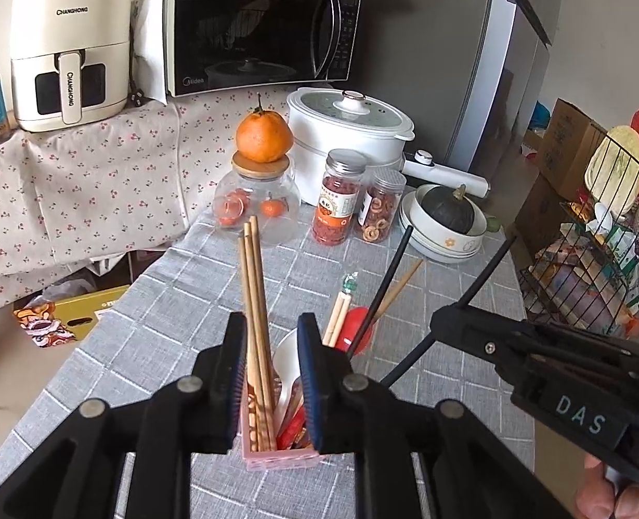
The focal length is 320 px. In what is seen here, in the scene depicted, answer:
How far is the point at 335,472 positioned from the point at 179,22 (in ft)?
2.097

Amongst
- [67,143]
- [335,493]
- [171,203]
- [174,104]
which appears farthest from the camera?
[171,203]

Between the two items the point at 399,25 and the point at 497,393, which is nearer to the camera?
the point at 497,393

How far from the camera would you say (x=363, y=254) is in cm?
51.8

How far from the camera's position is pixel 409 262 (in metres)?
0.527

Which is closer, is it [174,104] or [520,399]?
[520,399]

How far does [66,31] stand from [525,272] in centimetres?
101.9

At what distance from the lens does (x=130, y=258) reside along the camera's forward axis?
576 mm

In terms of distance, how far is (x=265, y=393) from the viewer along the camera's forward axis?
234 millimetres

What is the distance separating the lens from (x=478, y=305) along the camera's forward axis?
1.590 ft

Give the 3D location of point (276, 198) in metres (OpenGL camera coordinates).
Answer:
(-0.071, 0.102, -0.531)

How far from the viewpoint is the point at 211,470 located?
9.76 inches

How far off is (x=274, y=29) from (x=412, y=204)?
42.2 centimetres

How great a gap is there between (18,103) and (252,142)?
43.0cm

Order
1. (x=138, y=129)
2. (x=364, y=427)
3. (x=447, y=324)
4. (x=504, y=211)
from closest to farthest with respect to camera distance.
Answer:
(x=364, y=427) → (x=447, y=324) → (x=138, y=129) → (x=504, y=211)

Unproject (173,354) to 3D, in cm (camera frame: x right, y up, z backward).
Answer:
(-16.3, -11.1, -32.7)

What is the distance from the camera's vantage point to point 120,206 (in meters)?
0.522

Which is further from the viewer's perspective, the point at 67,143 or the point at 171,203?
the point at 171,203

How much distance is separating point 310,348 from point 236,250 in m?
0.394

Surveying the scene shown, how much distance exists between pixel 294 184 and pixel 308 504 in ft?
1.527

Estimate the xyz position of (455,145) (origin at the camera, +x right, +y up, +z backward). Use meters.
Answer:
(0.366, 0.289, -0.750)

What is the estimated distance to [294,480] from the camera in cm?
26.0

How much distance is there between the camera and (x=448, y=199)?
0.496 metres
